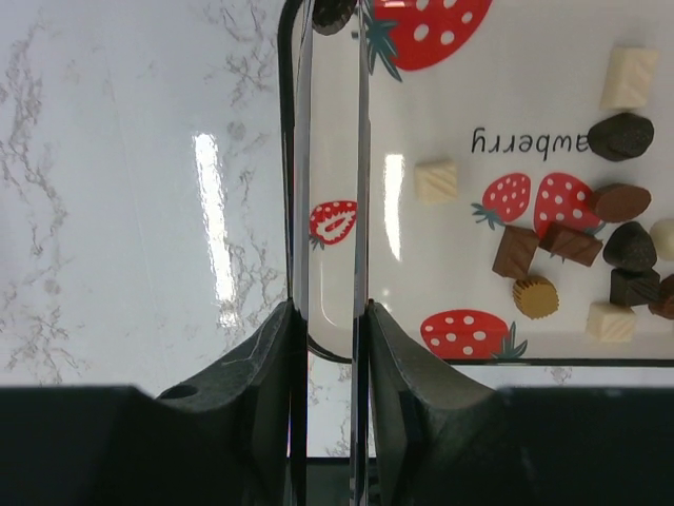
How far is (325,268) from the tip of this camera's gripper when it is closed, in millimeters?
156

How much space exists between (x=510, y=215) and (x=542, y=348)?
110 mm

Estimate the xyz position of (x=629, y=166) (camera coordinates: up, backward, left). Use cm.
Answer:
(6.0, -27.6, -19.9)

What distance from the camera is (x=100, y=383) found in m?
0.349

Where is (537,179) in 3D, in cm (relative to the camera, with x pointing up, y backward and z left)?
(5.1, -28.0, -13.9)

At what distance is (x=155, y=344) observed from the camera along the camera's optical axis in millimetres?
334

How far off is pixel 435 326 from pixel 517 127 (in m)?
0.153

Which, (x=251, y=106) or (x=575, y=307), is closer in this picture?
(x=251, y=106)

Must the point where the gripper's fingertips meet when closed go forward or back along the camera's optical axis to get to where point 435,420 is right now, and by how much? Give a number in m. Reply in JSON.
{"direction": "back", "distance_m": 0.100}

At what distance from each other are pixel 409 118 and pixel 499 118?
0.195 ft

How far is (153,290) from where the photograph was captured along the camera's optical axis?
319 mm

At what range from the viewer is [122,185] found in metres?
0.293

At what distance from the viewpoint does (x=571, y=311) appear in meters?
0.311

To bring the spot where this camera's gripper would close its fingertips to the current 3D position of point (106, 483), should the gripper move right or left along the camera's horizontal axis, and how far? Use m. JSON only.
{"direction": "left", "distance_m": 0.016}

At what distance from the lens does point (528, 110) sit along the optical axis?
266mm

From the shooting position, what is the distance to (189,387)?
0.245 ft

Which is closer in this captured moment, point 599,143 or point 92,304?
point 599,143

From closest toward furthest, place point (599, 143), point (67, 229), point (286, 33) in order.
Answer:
point (286, 33)
point (599, 143)
point (67, 229)

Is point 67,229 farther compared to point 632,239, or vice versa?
point 67,229

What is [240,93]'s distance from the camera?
271 millimetres

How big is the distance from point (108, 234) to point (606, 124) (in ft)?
1.156

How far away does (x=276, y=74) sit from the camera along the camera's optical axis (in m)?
0.266

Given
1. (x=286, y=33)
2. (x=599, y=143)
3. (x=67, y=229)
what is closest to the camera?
(x=286, y=33)

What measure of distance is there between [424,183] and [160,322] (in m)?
0.229

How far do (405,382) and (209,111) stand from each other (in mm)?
250

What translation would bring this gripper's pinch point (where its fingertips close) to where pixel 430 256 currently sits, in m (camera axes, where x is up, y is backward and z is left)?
(0.019, -0.151, -0.071)

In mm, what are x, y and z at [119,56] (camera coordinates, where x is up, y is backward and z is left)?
(129, -266, 140)
